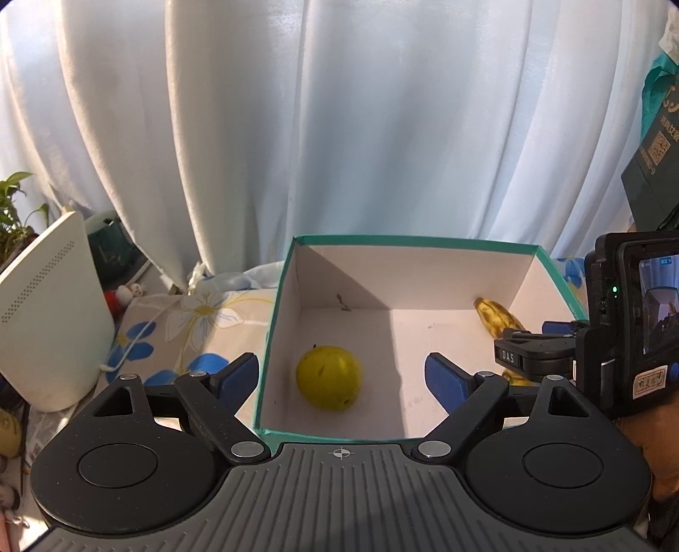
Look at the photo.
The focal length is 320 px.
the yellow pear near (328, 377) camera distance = 26 centimeters
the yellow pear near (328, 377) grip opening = 6 centimeters
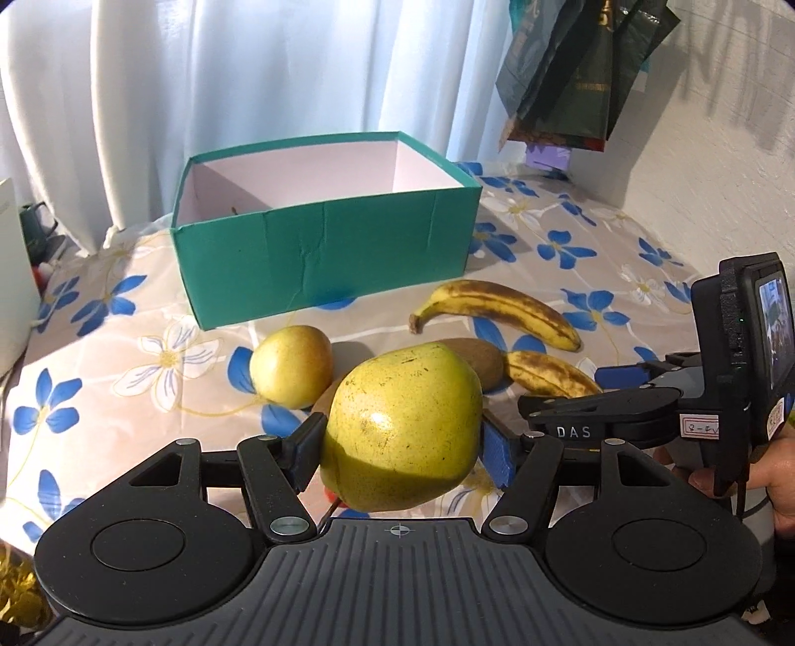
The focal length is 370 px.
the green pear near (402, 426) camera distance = 11 centimeters
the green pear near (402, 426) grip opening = 5 centimeters
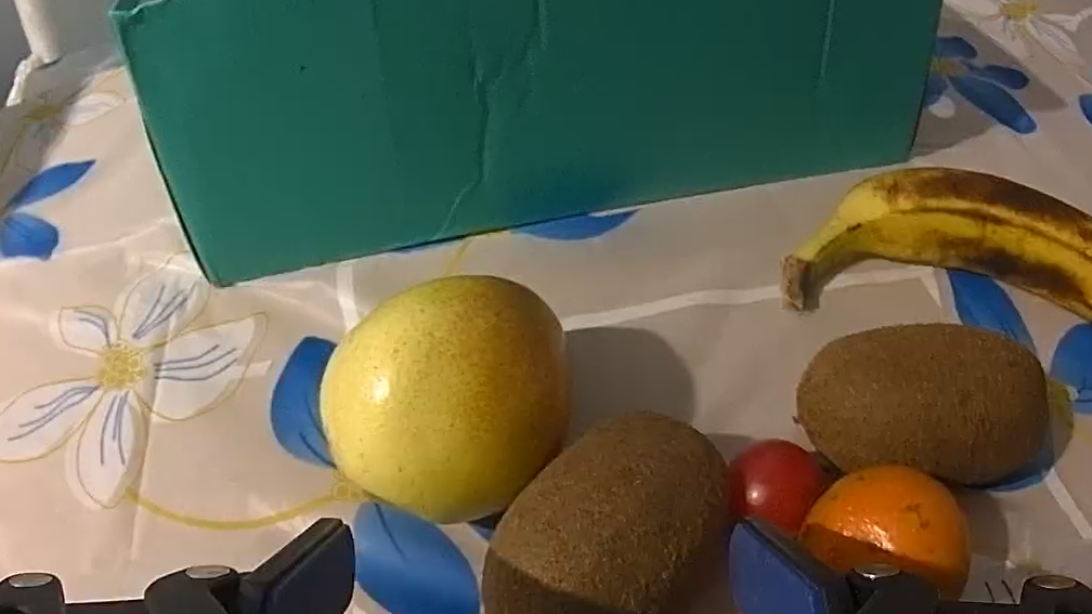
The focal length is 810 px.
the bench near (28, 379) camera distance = 25 centimeters
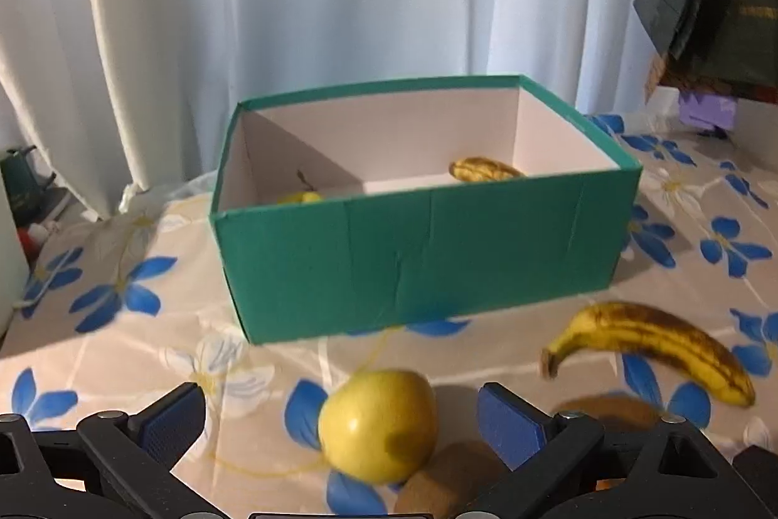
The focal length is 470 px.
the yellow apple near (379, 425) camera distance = 21 centimeters
